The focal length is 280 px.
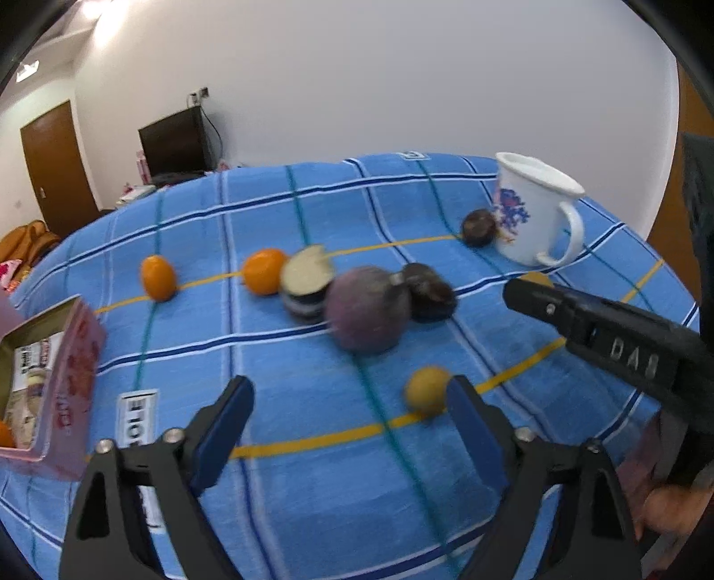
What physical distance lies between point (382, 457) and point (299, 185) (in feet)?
0.847

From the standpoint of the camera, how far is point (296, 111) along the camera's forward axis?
1089 mm

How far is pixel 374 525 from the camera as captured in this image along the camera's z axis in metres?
0.095

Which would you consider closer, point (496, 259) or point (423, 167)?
point (496, 259)

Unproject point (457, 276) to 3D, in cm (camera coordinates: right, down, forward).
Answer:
(9.4, -2.5, 22.3)

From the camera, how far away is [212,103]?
1.161 m

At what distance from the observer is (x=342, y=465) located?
119 mm

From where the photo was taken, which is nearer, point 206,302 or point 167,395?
point 167,395

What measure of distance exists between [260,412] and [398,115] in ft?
4.033

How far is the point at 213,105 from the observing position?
1169 mm

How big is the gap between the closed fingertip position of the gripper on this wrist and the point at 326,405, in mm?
28

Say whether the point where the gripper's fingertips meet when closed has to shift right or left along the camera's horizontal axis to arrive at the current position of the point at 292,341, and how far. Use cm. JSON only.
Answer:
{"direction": "left", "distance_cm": 3.7}

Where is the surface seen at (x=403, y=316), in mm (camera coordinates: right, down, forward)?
(31, 6, 153)

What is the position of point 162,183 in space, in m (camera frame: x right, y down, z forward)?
(-1.404, -0.915, 1.548)

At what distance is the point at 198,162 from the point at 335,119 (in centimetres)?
91.3

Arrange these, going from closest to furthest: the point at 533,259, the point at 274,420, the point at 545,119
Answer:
the point at 274,420 < the point at 533,259 < the point at 545,119

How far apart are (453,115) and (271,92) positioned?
898mm

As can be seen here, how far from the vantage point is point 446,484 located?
10.8 centimetres

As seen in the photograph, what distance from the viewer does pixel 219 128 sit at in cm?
127.2

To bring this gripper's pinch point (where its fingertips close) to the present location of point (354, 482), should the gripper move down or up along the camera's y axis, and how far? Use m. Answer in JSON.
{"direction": "down", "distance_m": 0.050}

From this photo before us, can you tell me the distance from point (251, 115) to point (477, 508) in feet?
5.510

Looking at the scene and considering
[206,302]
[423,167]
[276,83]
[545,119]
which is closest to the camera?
[206,302]

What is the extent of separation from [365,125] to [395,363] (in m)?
1.222

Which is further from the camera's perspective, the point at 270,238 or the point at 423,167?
the point at 423,167

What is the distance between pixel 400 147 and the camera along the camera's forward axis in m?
1.058

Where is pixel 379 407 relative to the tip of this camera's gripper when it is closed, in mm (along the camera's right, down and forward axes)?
(17, 22, 14)

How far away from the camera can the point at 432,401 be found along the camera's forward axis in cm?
13.0
